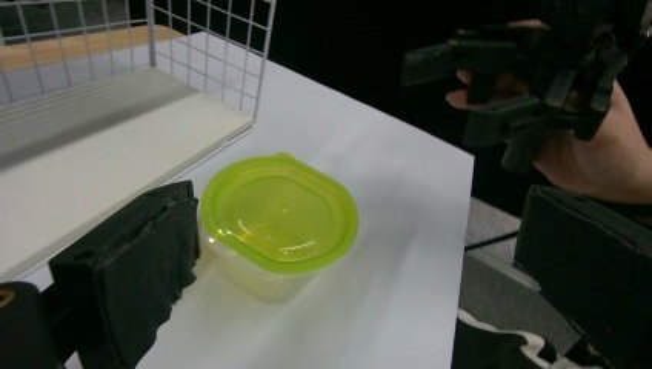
Measured across, the tub comes to 11 cm.
